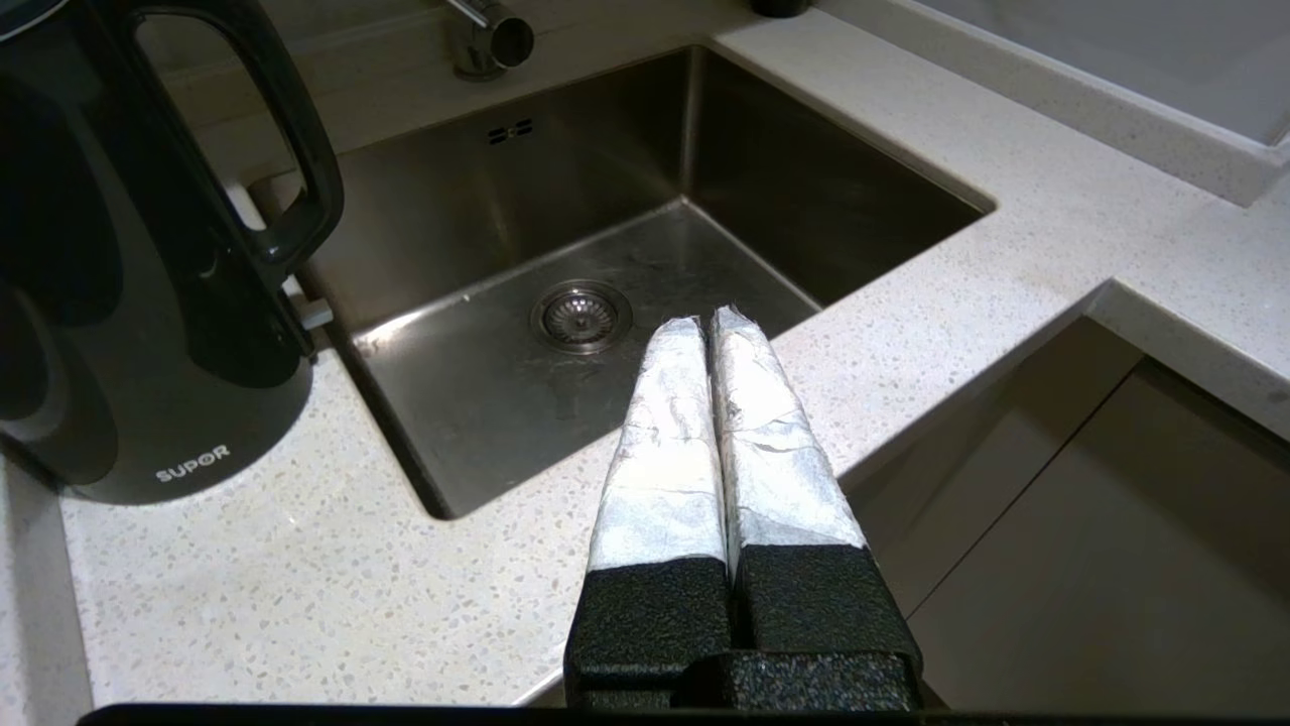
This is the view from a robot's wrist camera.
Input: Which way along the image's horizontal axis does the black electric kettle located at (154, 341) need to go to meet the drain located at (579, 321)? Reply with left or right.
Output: right
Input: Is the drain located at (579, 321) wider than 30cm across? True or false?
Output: False.
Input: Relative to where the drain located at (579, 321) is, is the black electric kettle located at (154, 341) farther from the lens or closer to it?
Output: closer
